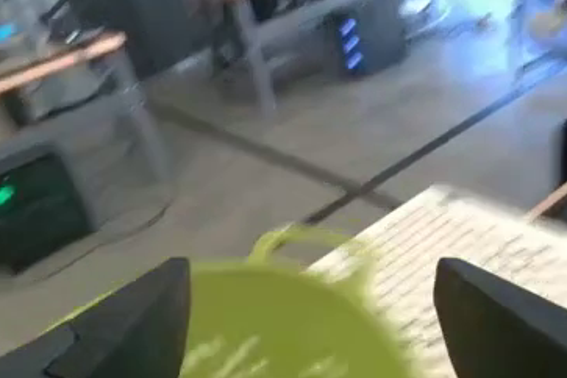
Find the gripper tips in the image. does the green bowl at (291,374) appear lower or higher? Lower.
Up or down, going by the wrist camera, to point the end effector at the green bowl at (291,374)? Down.
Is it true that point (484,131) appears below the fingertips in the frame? No.
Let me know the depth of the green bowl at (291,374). About 7.3 in.
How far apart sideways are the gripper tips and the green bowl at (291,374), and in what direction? 0.2 in left.
